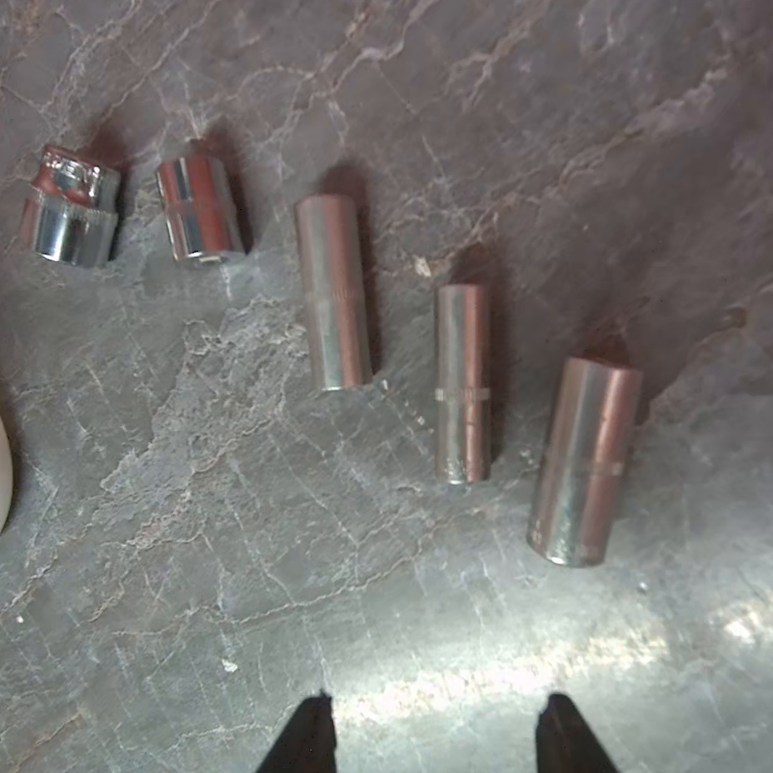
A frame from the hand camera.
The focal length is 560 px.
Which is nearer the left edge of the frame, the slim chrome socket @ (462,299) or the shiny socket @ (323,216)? the shiny socket
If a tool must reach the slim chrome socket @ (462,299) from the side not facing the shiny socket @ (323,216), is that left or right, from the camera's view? right
